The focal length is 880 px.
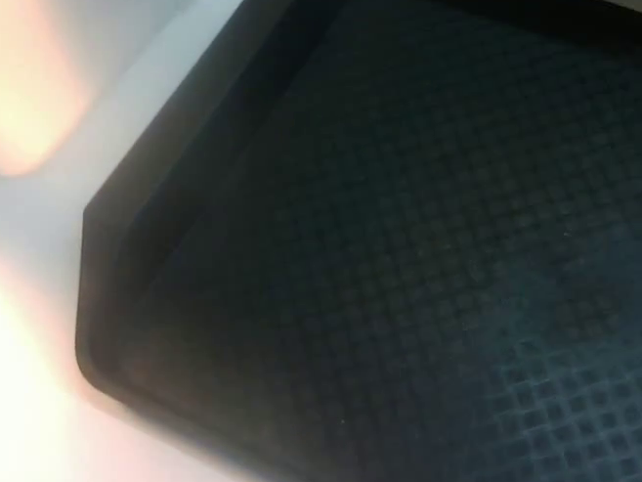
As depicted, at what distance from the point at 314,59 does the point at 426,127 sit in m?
0.08

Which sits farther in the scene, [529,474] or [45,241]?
[45,241]

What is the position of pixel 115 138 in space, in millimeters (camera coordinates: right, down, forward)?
(-113, -57, 517)

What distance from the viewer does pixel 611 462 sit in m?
0.38

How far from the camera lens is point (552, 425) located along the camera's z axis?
0.39 m

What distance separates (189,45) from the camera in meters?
0.54

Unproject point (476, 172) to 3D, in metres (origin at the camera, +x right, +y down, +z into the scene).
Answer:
(0.081, -0.036, 0.460)

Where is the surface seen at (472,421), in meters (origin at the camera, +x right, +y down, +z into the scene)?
(0.069, 0.083, 0.398)

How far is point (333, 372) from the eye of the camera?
1.382 feet

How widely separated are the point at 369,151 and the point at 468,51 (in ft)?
0.28

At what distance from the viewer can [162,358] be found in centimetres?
44.1

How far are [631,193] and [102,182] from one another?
0.28 meters

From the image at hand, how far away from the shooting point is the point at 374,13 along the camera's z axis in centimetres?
52.1

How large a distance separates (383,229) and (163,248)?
112 mm

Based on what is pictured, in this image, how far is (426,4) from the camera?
51.8cm

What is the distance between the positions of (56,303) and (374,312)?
0.16m

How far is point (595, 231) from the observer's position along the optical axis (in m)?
0.43

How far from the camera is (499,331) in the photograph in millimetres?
417

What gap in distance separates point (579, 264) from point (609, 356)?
5.0cm
